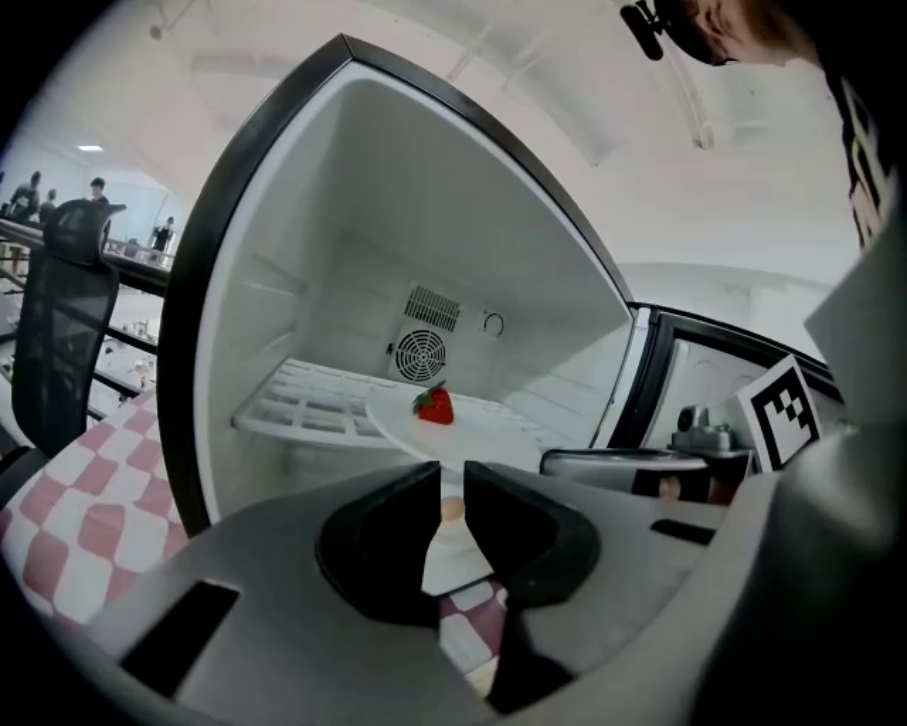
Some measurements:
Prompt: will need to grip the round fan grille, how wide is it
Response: 75 millimetres

